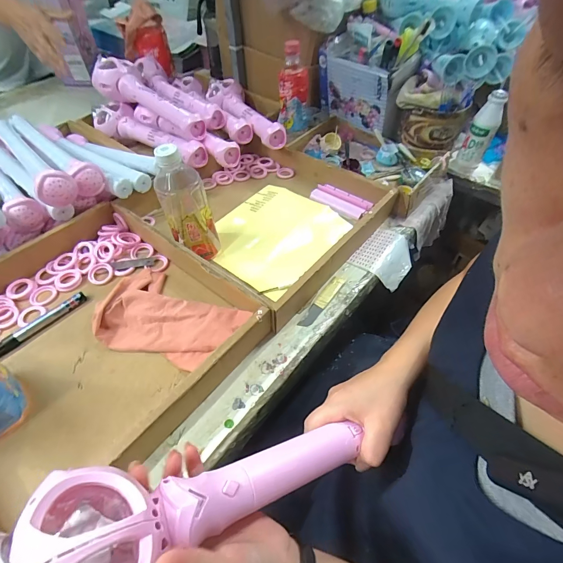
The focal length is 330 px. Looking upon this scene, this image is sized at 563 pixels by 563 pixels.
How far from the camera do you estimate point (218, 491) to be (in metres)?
0.234

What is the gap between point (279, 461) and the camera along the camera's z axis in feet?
0.907

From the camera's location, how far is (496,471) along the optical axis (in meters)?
0.201

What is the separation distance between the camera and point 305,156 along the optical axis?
0.716m

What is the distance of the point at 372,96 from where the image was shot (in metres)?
0.706

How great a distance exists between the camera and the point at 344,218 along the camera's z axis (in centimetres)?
60.2

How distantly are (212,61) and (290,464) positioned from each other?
1.127 meters

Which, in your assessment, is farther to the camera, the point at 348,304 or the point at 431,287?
the point at 431,287

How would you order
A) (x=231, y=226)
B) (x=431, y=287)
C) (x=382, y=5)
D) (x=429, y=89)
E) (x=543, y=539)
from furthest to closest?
(x=431, y=287)
(x=382, y=5)
(x=429, y=89)
(x=231, y=226)
(x=543, y=539)

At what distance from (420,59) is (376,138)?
6.62 inches

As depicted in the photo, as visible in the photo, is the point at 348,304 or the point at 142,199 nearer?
the point at 348,304

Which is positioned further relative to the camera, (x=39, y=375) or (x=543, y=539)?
(x=39, y=375)

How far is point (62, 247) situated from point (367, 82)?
0.667 metres

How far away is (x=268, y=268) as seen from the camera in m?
0.545

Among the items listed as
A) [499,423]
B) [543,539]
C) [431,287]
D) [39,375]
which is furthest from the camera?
[431,287]

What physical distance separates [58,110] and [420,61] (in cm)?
95.6

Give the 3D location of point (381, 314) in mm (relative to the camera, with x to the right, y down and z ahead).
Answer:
(312, 104, 1030)

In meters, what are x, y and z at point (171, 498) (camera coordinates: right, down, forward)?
(-0.073, 0.145, 0.219)

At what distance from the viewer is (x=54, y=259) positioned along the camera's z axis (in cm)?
53.5

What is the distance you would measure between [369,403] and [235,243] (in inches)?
13.86

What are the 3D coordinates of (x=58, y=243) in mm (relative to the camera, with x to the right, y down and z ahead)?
(-363, -62, 535)

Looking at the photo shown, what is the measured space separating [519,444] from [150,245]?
21.26 inches

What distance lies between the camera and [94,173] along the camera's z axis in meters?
0.518
